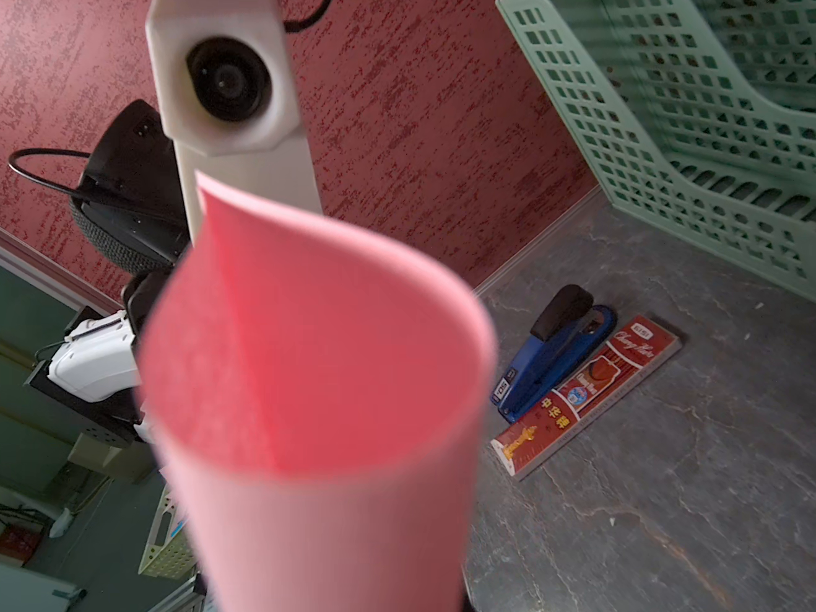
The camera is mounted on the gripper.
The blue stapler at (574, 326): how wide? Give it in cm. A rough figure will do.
6 cm

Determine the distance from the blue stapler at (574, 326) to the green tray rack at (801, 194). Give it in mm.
213 mm

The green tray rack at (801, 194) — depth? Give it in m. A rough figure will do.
0.37 m

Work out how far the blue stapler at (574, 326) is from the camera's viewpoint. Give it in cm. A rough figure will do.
44 cm

